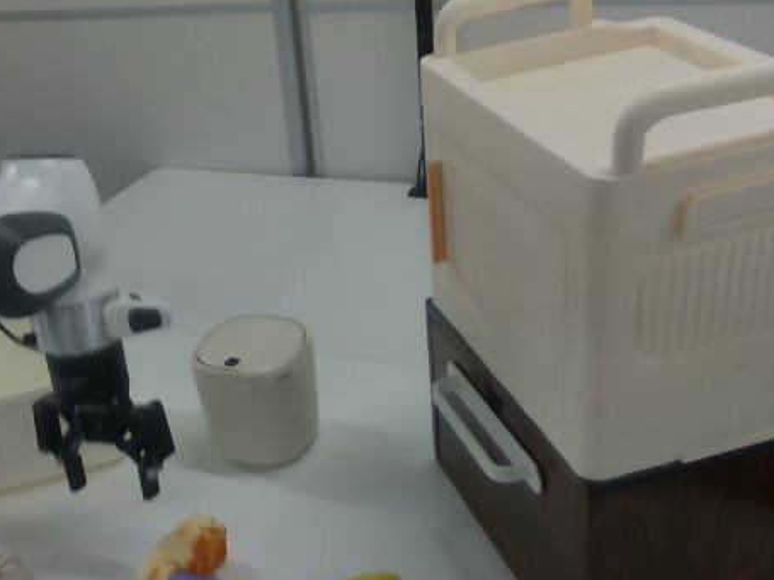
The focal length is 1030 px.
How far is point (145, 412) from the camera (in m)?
0.984
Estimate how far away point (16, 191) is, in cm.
87.7
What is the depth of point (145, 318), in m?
0.976
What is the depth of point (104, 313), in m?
0.953
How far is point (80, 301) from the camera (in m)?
0.939
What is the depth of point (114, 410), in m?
0.998
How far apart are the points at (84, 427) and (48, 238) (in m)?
0.225
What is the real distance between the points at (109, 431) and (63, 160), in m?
0.260
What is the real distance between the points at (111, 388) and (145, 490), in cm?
11.1
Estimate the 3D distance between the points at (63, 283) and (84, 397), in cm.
12.7
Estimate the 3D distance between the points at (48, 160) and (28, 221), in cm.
7.0
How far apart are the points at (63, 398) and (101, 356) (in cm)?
5.7
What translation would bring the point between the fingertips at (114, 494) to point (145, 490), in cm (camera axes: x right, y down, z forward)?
3.6, -0.6, -3.5
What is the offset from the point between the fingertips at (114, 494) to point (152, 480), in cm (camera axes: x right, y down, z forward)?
4.3, -1.7, -3.9
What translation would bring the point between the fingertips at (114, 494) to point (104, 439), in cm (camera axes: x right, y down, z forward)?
-0.4, -5.7, -3.9
